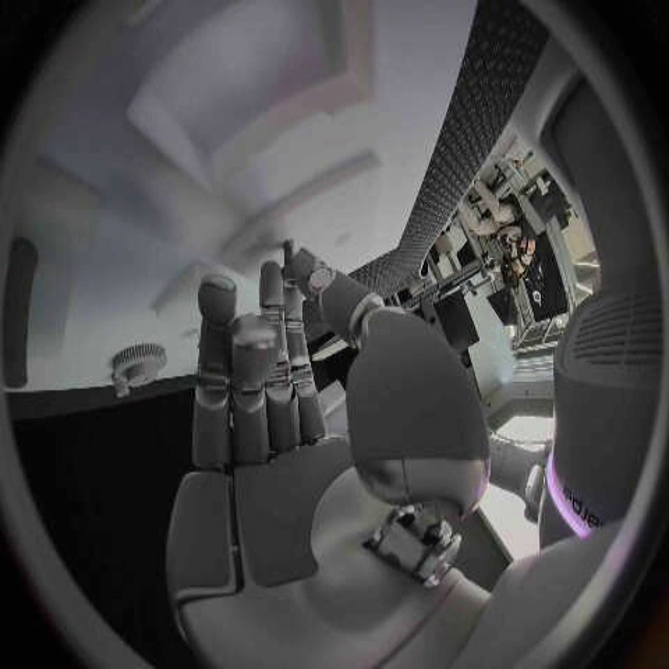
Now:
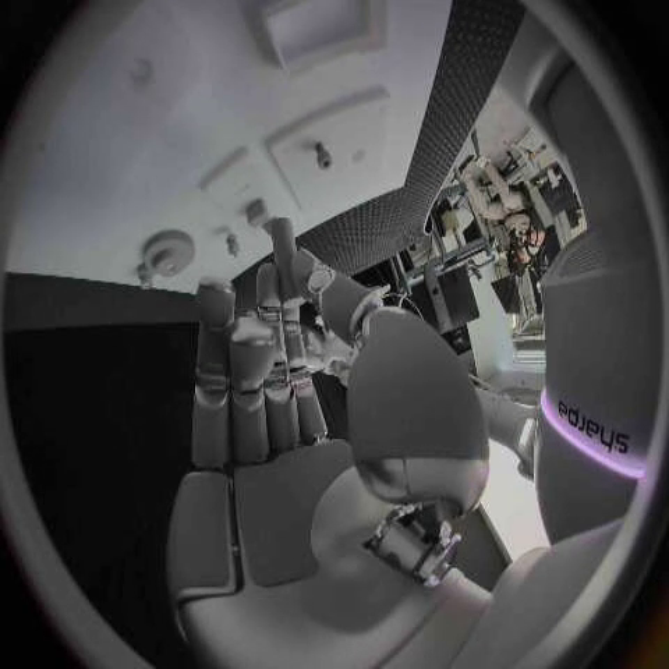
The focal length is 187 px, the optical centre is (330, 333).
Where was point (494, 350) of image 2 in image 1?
[494, 366]
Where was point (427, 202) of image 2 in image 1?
[423, 251]
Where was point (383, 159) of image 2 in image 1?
[376, 230]
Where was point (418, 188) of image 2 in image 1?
[414, 243]
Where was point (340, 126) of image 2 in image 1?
[318, 213]
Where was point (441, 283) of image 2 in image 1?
[438, 311]
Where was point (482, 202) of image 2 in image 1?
[473, 219]
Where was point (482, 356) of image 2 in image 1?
[483, 370]
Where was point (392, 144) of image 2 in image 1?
[385, 213]
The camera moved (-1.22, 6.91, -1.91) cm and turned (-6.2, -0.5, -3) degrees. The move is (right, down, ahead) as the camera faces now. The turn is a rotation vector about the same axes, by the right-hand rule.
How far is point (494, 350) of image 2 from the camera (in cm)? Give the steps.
Same point in image 1: (494, 366)
Lens distortion: too large to triangulate
Depth ≈ 276.2 cm
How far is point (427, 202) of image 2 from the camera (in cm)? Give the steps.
Same point in image 1: (423, 251)
Lens distortion: too large to triangulate
Depth ≈ 33.5 cm
